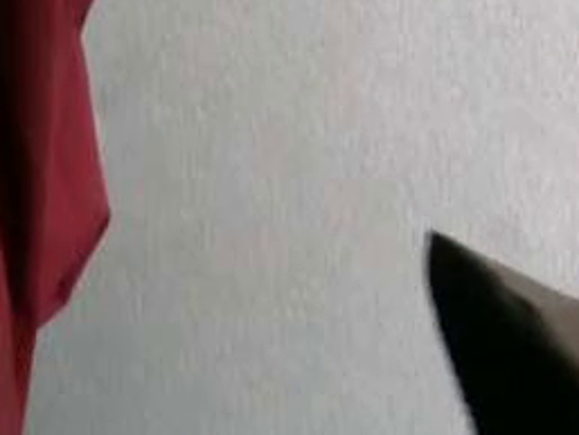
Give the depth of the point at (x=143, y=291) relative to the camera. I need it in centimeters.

approx. 39.3 cm

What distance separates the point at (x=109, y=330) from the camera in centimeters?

approx. 39.1 cm

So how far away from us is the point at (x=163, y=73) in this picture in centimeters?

approx. 39.8 cm

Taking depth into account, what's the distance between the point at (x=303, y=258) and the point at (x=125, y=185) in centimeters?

approx. 10.0 cm

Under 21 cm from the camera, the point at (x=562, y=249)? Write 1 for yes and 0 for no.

0

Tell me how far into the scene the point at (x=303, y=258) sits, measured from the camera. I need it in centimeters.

approx. 40.0 cm

